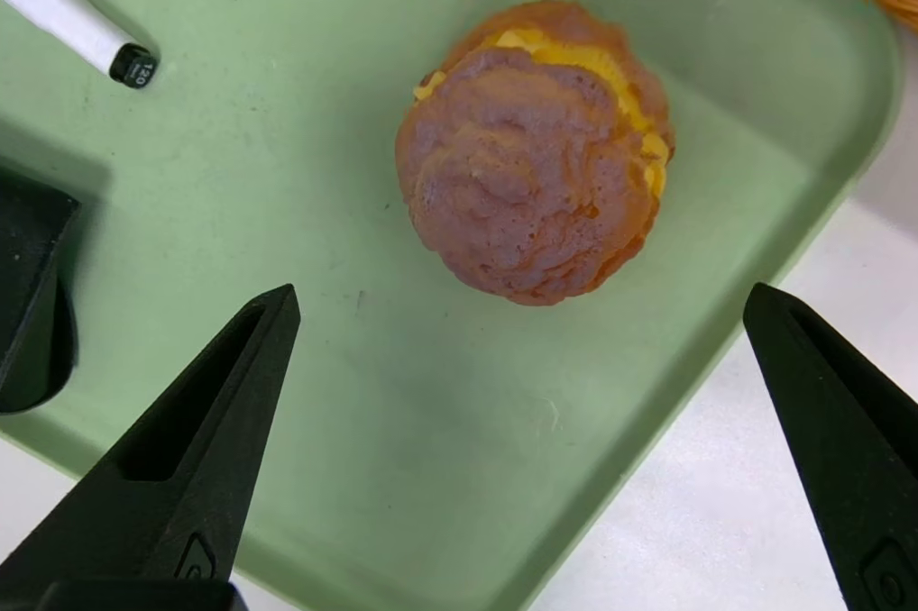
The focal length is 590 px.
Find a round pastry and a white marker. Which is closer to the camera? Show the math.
Round pastry: pixel (534, 138), depth ≈ 12.7 cm
White marker: pixel (105, 52), depth ≈ 17.2 cm
Compare the depths: 12.7 < 17.2
Closer: round pastry
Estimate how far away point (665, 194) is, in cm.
18.0
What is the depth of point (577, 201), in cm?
13.1
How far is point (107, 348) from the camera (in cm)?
21.0
